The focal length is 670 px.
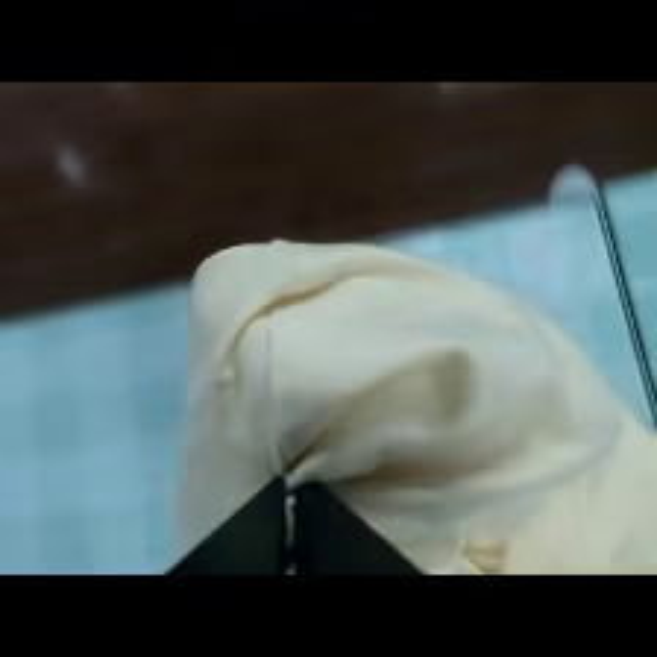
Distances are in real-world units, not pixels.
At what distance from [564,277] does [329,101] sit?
22.0 cm

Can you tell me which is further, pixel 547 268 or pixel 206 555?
pixel 547 268

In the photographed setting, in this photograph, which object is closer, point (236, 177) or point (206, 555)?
point (206, 555)

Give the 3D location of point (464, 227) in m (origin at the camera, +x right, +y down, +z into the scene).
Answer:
(0.125, -0.096, 0.470)

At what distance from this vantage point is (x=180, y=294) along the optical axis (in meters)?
0.490

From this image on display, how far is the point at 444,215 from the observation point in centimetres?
47.5

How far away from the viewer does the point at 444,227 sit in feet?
1.549

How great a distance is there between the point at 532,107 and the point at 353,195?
14.3 centimetres

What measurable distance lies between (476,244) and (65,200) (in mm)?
316

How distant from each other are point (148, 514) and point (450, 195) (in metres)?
0.306

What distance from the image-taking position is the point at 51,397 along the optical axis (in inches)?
18.78

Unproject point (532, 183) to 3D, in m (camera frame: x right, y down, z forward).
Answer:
(0.173, -0.127, 0.470)

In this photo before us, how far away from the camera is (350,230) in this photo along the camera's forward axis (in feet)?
1.584

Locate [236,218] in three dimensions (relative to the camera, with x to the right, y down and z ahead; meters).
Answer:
(-0.037, -0.109, 0.501)

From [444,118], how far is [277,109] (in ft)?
0.417

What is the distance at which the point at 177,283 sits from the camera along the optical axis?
1.620ft

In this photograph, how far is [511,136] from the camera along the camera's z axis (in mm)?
483

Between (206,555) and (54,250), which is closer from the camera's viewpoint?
(206,555)

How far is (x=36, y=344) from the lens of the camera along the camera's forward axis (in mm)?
494

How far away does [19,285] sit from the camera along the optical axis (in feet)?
1.690

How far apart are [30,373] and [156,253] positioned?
0.127 metres
